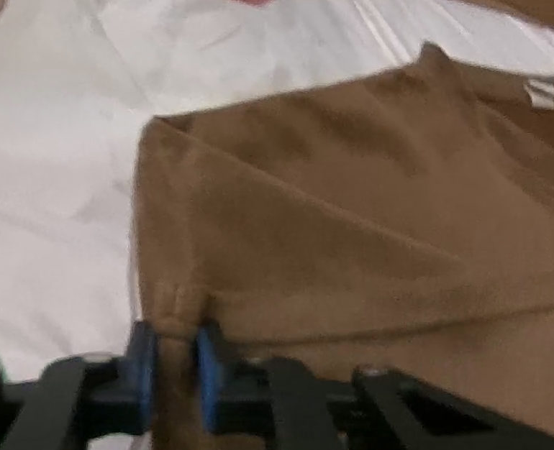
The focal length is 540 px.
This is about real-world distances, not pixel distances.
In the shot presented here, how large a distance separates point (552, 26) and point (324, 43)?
1.147 ft

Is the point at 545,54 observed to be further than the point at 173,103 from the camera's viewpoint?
Yes

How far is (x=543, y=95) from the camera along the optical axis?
31.5cm

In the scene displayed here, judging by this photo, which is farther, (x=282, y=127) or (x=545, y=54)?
(x=545, y=54)

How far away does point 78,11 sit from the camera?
0.229 meters

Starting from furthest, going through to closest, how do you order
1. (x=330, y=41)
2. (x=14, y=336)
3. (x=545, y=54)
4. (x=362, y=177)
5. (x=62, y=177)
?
(x=545, y=54) > (x=330, y=41) > (x=362, y=177) > (x=62, y=177) > (x=14, y=336)

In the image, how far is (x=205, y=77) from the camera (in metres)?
0.241

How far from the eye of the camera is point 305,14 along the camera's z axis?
0.291m

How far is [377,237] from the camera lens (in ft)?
0.652

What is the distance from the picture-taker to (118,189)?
0.198 m

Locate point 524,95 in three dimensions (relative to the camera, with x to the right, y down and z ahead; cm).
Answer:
(16.4, -8.0, 31.1)

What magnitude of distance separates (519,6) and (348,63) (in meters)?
0.323

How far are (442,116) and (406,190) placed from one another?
60 millimetres

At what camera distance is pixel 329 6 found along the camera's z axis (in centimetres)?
31.0

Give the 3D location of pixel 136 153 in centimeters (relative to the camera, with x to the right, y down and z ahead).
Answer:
(-5.7, -2.9, 21.0)

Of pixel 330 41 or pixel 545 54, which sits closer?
pixel 330 41

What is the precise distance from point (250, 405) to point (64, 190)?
0.436 feet

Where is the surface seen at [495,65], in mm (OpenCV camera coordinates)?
(157, -107, 337)

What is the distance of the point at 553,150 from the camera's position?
26.3 cm

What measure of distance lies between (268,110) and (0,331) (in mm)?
141

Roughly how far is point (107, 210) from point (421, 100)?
0.168 meters

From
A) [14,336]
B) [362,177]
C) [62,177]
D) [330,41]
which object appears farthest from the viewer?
[330,41]

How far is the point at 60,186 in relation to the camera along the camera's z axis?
7.57 inches
